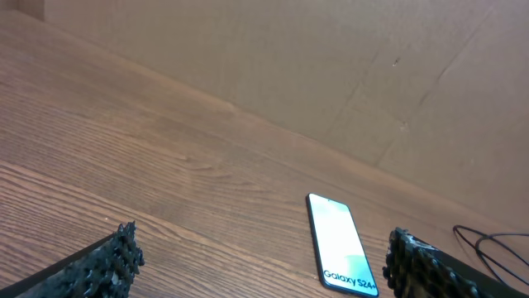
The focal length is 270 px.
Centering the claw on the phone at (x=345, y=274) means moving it 98 mm to the right and 204 mm down.
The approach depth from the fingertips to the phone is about 153 mm.
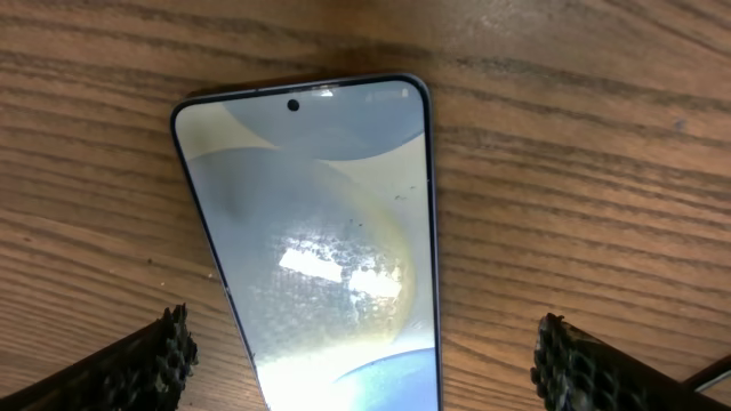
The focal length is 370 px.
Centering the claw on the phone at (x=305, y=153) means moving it 17 mm to the left and 38 mm up.
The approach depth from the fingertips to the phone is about 35 mm.
